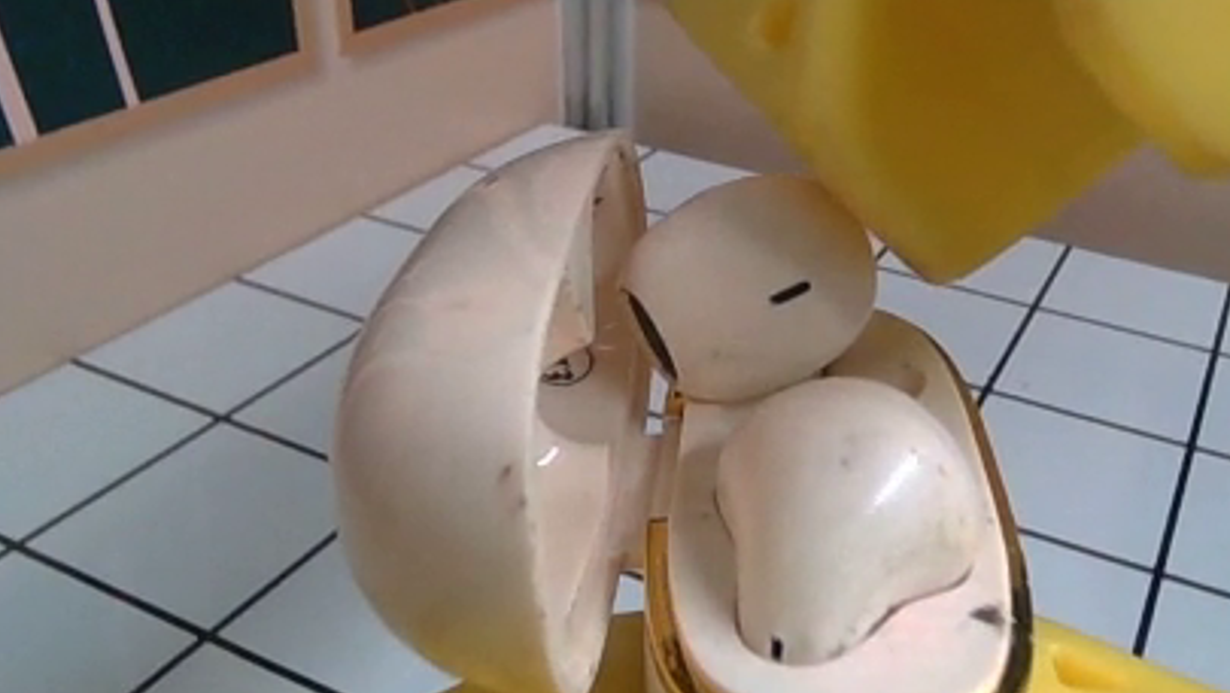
As the camera sees it, on which side, right or left, is the cream earbud seen at (845, 490) free to be touched without a sideways swipe also catching the lid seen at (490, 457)?
[A] left
[B] right

[B] right

Would it be a mistake to describe the lid as being to the right of the cream earbud seen at (845, 490) in this photo?
[A] no
[B] yes

[B] yes

